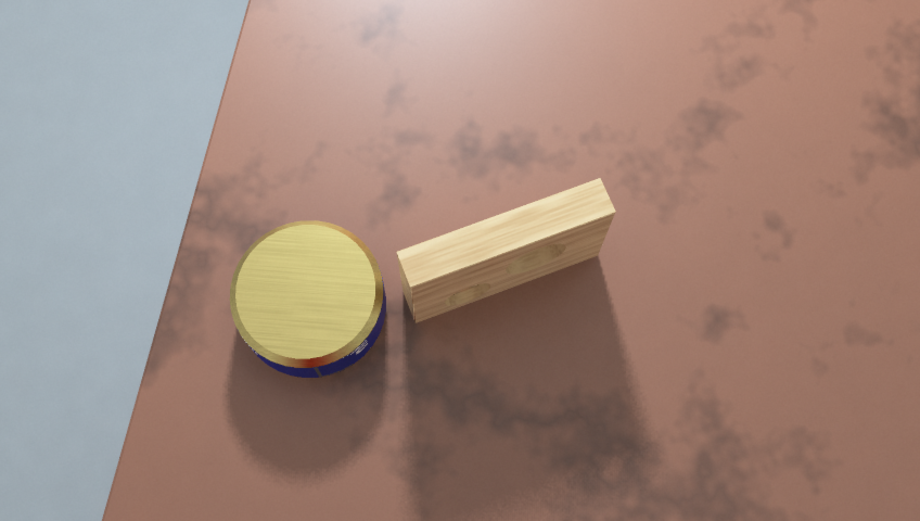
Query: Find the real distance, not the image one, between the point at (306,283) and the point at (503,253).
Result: about 0.113 m
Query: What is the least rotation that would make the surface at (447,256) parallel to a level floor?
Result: about 0°
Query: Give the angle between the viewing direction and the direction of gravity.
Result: about 18°
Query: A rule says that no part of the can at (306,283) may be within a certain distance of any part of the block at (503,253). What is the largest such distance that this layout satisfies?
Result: about 0.010 m
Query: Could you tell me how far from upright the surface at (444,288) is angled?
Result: about 0°
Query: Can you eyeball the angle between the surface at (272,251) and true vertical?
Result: about 90°
